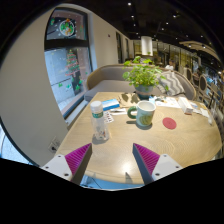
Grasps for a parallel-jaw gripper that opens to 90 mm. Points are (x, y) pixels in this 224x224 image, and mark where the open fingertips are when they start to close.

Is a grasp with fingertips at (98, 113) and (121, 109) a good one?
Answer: No

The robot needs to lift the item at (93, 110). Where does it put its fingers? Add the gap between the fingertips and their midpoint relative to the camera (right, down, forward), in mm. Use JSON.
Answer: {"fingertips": [[86, 113], [108, 109]], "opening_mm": 77, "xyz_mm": [-50, 0, 297]}

